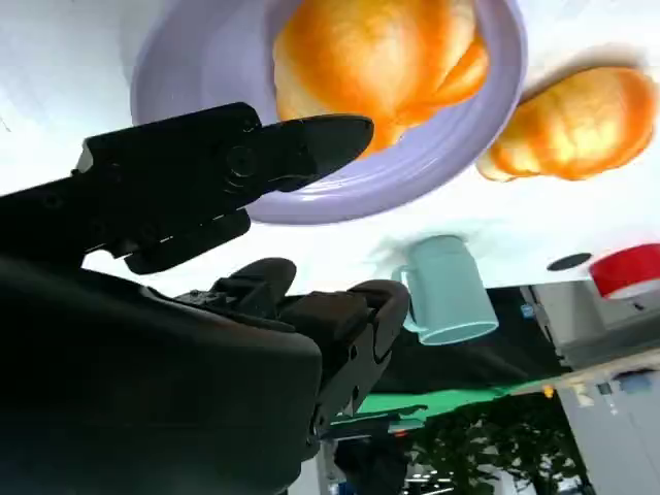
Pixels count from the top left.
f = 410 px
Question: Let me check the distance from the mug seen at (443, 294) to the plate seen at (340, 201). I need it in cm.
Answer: 15.8

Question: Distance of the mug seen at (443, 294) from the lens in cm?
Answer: 38.9

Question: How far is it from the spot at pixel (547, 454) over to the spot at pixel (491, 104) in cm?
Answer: 374.4

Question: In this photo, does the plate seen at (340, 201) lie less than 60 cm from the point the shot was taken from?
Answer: Yes

